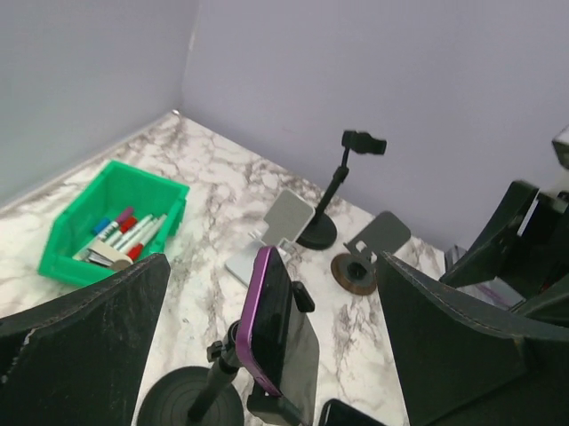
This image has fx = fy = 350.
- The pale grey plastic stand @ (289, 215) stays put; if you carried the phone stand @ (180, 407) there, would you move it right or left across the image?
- Right.
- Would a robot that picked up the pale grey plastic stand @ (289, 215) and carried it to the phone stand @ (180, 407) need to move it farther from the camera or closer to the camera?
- Closer.
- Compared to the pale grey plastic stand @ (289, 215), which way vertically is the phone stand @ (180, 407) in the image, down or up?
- Down.
